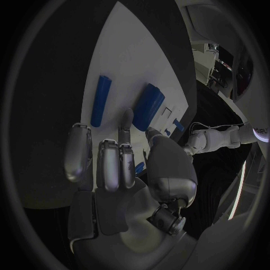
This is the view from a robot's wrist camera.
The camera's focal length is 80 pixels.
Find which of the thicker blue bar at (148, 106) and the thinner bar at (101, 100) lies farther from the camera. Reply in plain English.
Ranking the thicker blue bar at (148, 106) and the thinner bar at (101, 100) by depth, the farther comes out as the thicker blue bar.
